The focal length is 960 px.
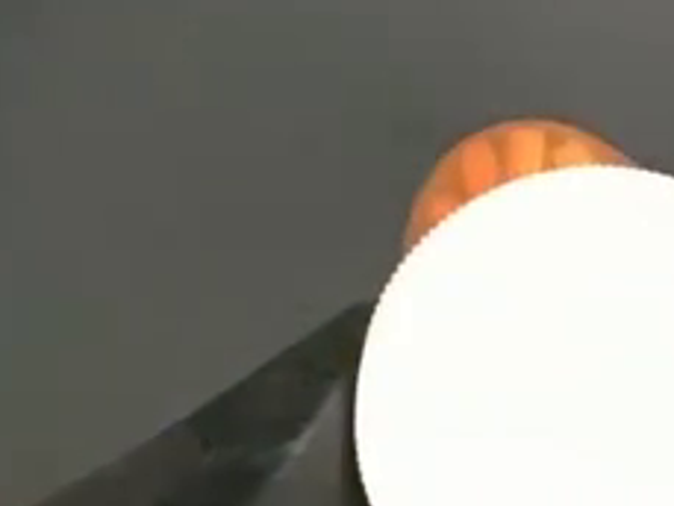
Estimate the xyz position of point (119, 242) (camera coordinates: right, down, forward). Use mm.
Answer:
(-43, -3, 201)

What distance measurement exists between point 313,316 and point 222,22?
6.3 cm

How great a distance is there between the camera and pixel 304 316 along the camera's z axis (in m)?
0.20

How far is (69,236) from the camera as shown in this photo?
201mm

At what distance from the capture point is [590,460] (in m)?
0.08

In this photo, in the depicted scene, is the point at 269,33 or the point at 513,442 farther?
the point at 269,33

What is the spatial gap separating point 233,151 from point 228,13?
0.03m

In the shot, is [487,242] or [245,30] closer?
[487,242]

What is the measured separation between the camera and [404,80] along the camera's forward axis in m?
0.19

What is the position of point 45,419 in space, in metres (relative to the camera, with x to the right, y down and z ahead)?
(-0.058, 0.033, 0.209)

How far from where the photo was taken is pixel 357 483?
0.296 feet

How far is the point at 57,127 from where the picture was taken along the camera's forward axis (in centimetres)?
19.7

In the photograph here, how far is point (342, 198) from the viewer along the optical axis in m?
0.20

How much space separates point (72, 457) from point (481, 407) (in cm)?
14.5

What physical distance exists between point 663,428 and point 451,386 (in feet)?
0.06

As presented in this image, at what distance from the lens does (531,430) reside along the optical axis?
83 millimetres

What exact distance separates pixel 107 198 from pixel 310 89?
46 mm

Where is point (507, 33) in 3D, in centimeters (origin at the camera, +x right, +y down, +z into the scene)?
(3.5, -4.5, 19.1)

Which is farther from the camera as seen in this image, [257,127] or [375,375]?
[257,127]

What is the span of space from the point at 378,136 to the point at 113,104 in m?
0.05

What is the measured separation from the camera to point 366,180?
0.649 ft
